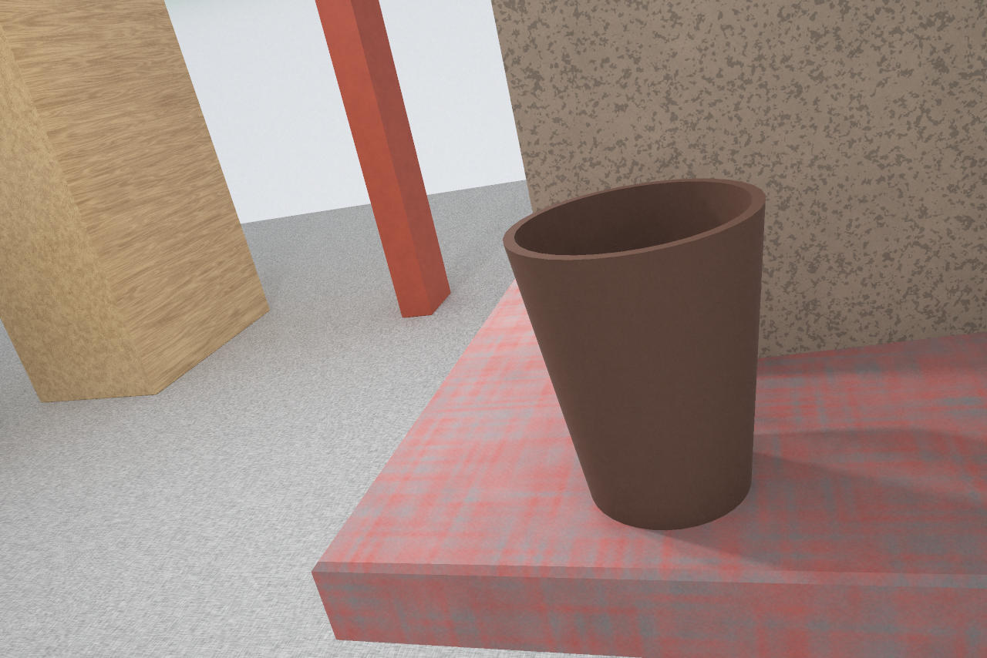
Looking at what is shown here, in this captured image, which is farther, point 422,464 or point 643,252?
point 422,464

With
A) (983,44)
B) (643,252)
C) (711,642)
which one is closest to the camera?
(643,252)

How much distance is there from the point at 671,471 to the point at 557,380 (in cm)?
3.7

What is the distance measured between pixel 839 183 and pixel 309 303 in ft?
11.008

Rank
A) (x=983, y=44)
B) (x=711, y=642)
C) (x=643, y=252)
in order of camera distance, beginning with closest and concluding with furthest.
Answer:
(x=643, y=252) → (x=711, y=642) → (x=983, y=44)

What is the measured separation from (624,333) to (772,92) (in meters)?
0.118

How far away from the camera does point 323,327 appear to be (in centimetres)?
310.9

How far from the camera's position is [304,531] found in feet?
5.843

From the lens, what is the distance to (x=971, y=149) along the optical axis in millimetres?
241

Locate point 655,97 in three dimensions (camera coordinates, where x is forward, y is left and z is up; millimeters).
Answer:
(250, -53, 75)

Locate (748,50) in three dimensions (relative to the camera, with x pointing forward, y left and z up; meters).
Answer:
(0.240, -0.080, 0.087)

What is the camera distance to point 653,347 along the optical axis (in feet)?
0.576

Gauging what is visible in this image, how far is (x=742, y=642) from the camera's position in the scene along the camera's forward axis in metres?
0.190

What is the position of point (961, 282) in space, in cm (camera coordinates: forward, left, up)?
(25.8, -15.7, 1.6)

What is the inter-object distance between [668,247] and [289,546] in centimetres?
172.6

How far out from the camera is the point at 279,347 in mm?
3005

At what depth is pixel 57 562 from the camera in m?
1.885

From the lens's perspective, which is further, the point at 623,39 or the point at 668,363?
the point at 623,39

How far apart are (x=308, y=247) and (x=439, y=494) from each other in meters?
4.450

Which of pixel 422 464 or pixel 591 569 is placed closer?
pixel 591 569

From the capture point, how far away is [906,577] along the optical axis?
0.172 metres

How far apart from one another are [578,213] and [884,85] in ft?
0.350

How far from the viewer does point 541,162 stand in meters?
0.264
